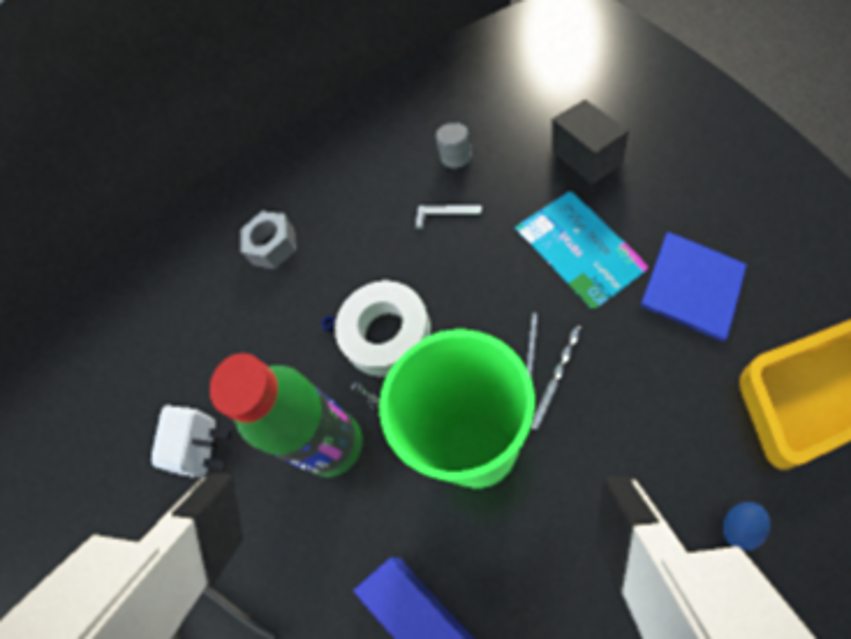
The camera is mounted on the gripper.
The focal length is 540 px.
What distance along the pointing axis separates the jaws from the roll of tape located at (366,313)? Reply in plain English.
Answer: The forward distance from the fingertips along the gripper's axis to the roll of tape located at (366,313) is 0.24 m.
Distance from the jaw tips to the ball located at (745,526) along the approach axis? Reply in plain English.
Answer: Looking down the gripper's axis, the fingertips are behind the ball located at (745,526) by 0.11 m.
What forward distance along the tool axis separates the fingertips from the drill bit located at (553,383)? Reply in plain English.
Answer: The approach-axis offset between the TCP and the drill bit located at (553,383) is 0.20 m.
